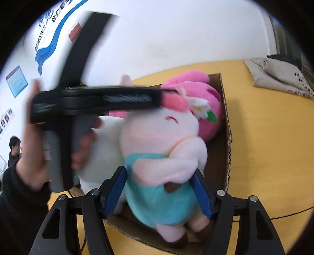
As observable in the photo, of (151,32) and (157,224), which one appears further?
(151,32)

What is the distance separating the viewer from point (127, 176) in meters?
0.11

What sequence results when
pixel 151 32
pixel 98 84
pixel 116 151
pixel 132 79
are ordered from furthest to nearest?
1. pixel 98 84
2. pixel 132 79
3. pixel 151 32
4. pixel 116 151

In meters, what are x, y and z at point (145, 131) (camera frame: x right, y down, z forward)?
(-0.011, -0.005, 0.111)

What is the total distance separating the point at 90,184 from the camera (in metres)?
0.17

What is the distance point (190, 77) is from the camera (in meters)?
0.24

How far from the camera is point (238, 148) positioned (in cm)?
19.4

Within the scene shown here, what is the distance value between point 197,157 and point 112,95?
86 millimetres

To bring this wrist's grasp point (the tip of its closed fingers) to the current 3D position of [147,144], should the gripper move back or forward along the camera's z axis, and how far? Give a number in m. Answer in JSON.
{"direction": "back", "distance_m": 0.020}

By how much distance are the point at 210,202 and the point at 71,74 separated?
140 mm

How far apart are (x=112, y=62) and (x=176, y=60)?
52.8 cm

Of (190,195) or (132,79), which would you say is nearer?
(190,195)

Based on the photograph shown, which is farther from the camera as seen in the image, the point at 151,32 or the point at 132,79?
the point at 132,79

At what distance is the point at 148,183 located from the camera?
0.09 meters

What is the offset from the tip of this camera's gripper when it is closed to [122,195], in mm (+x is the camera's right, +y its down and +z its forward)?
(-59, 61, 47)

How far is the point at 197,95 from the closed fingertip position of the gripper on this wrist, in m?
0.12

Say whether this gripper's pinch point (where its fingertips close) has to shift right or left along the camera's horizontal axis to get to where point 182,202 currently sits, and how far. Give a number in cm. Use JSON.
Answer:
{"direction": "right", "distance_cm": 2.0}

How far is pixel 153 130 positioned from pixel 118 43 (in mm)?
930

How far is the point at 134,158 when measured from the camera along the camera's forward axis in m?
0.11

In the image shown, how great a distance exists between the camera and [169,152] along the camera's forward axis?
10.7 cm

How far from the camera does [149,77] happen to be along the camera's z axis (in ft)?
2.54

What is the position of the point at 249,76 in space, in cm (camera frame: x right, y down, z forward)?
(37.4, -24.2, 34.4)

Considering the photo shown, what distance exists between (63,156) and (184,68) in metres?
0.75

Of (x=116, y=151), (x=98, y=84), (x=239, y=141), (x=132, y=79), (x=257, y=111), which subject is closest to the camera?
(x=116, y=151)

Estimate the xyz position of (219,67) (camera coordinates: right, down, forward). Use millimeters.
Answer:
(319, -351, 490)

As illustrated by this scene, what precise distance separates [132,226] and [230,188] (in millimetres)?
166

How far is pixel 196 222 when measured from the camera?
0.303 feet
